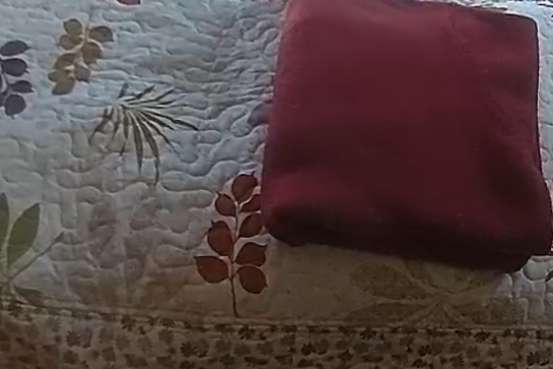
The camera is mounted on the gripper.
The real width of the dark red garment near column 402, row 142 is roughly 0.222 m.
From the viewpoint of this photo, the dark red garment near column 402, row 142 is 0.479 m away.
